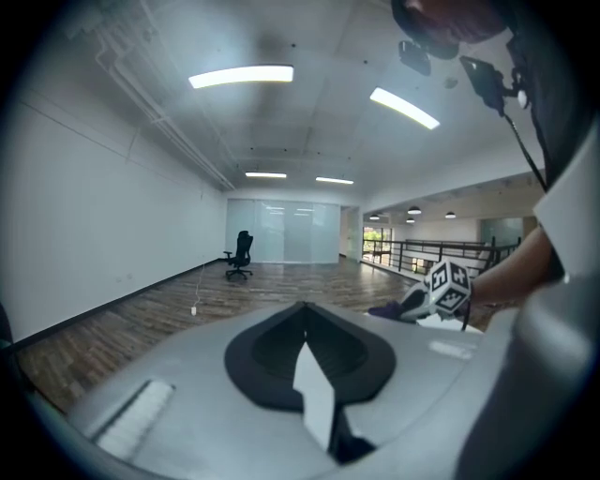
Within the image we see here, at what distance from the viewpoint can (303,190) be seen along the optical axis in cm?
479.4

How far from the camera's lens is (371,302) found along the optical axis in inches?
77.49

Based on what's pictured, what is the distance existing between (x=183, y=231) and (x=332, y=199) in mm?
4580

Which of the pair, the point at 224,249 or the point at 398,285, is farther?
the point at 224,249

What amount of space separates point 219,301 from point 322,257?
3634 mm

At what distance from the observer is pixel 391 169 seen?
11.989 ft

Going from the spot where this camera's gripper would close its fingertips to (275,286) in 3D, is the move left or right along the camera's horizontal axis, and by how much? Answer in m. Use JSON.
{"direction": "left", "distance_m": 0.484}

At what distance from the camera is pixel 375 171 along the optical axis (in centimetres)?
432.3

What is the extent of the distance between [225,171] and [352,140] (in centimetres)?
384.8

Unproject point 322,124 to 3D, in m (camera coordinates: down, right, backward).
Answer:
(-2.462, 0.501, -2.637)

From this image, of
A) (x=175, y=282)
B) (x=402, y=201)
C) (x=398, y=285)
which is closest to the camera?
(x=175, y=282)

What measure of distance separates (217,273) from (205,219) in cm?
154.6

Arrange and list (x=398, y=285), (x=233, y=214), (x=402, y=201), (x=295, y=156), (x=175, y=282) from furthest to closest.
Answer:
1. (x=233, y=214)
2. (x=295, y=156)
3. (x=402, y=201)
4. (x=398, y=285)
5. (x=175, y=282)

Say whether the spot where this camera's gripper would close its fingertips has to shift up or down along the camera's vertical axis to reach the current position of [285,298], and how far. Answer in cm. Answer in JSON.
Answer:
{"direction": "down", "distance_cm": 97.2}

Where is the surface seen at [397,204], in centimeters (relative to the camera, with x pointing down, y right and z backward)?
(-89.6, 286.7, -362.7)

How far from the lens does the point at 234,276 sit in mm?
3030

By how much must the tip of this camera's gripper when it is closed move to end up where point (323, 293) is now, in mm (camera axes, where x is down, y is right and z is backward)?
(979, 422, -2245)

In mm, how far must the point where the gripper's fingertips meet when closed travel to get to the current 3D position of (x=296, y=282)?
2956

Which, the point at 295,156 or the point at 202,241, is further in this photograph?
the point at 295,156

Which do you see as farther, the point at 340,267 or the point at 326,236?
the point at 326,236

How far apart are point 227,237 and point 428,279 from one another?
4996 millimetres

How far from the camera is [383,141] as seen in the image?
281.3cm

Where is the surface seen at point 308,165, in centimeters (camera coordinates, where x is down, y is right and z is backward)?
(-230.3, 31.3, -436.9)

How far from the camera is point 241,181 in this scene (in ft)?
14.827

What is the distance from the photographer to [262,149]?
3.610 m

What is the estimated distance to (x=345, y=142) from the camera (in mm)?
3203

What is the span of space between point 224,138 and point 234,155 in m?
0.791
